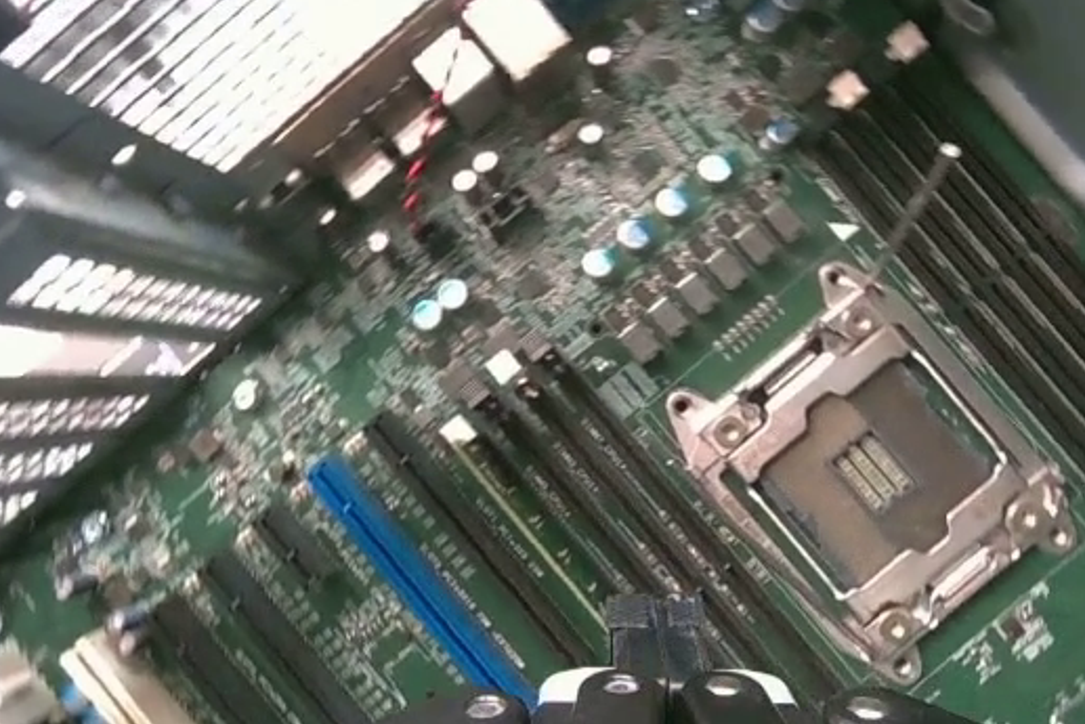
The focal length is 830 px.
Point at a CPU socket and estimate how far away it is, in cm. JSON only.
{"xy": [874, 477], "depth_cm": 22.8}
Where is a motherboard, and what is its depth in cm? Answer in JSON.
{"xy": [660, 362], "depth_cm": 23.3}
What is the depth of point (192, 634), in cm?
22.9
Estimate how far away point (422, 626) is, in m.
0.233
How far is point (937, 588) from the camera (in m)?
0.223
